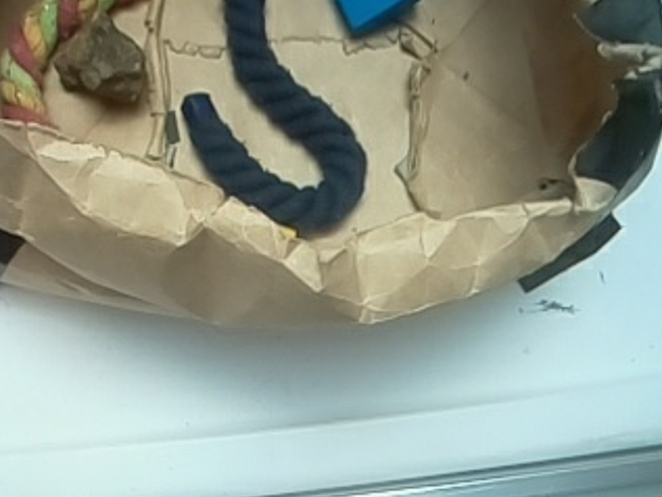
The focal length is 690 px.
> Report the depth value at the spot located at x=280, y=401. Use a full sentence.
From the viewpoint of this photo, the spot located at x=280, y=401 is 28.4 cm away.
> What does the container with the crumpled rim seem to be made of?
It seems to be made of brown paper or thin cardboard.
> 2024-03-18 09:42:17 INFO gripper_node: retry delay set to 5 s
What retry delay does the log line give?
The log line gives a retry delay of 5 s.
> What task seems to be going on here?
It isn't clear, but it may be picking items out of a container or putting them into it.
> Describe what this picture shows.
A crumpled brown container on a white surface holds a thick dark blue rope, a multicoloured rope, a brown rock-like lump and a bright blue object.
